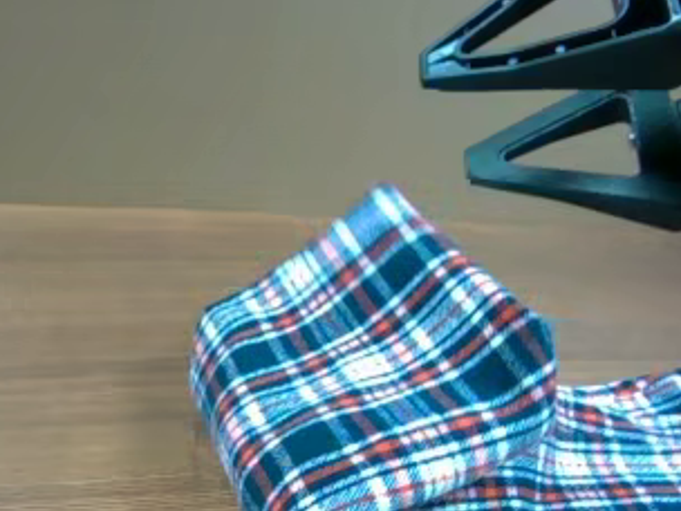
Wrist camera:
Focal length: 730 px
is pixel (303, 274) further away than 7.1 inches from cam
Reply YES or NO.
YES.

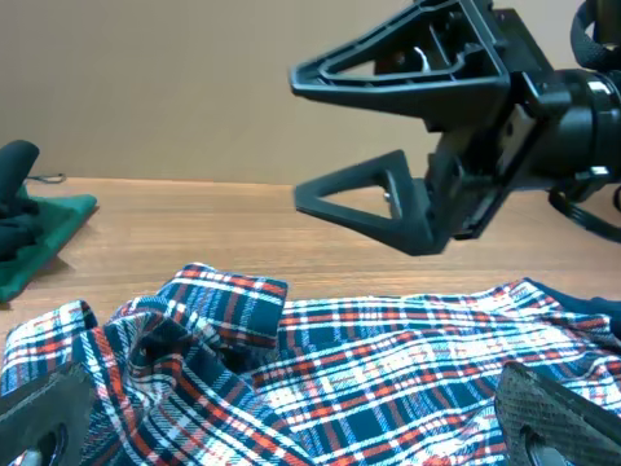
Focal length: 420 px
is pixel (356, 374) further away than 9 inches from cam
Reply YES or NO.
YES.

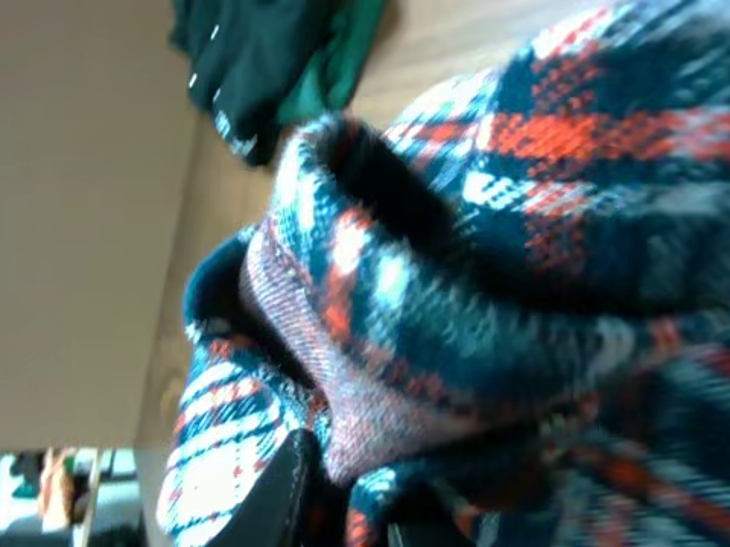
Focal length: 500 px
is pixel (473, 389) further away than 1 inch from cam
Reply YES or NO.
YES.

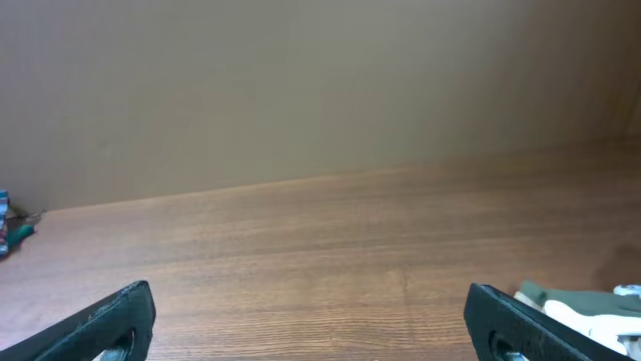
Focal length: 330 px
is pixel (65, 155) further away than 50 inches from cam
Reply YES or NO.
NO.

